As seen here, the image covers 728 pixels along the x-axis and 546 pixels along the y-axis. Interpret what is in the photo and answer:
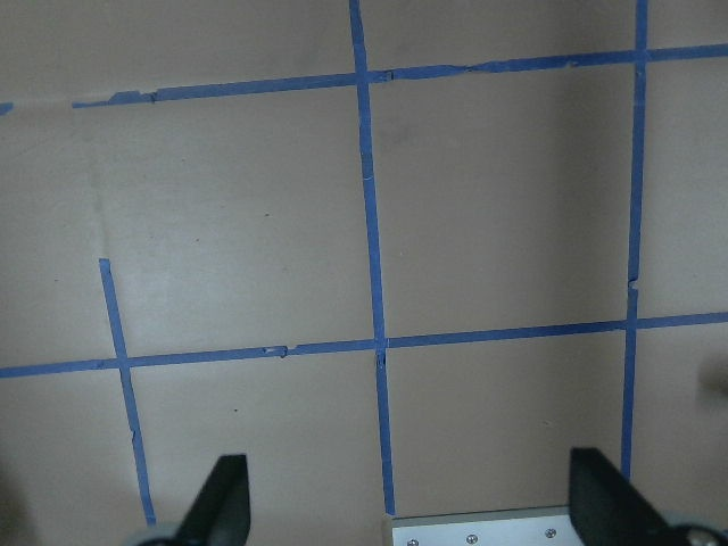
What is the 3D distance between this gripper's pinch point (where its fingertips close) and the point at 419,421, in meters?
0.378

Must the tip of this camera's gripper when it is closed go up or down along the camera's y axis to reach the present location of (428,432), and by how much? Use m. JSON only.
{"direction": "down", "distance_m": 0.102}

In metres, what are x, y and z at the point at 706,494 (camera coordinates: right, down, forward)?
(0.354, 0.230, 0.546)

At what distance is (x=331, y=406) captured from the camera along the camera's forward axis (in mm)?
521

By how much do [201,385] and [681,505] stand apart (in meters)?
0.508

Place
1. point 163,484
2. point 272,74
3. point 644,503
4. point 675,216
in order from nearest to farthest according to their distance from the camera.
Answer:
point 644,503 < point 272,74 < point 675,216 < point 163,484

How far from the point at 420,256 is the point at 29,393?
0.403 m

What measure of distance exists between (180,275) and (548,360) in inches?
14.12

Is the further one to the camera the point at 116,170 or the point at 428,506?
the point at 428,506

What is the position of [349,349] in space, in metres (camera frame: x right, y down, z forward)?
(-0.016, 0.074, 0.508)

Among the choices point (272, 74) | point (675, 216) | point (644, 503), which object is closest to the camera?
point (644, 503)

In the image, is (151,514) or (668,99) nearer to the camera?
(668,99)

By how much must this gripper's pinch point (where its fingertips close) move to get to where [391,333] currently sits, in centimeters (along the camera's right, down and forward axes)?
(1.3, 0.0, 34.5)

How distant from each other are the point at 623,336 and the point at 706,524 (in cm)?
23.9

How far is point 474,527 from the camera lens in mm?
543

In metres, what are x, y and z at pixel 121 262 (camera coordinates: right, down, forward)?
(-0.226, -0.010, 0.487)

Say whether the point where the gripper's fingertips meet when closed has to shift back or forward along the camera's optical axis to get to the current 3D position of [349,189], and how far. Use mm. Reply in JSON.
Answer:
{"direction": "forward", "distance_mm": 314}

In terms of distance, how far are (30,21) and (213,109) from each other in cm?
16.7

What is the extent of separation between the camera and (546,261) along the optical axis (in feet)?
1.606

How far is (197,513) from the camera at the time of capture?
11.5 cm

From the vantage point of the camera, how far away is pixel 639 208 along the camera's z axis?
0.479 m

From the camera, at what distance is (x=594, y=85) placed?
45.6 centimetres

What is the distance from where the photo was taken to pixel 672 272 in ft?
1.617

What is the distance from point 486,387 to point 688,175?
0.267m

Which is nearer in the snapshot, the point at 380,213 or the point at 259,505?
the point at 380,213

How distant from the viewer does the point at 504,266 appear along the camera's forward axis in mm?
491

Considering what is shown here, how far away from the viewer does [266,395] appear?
20.38 inches
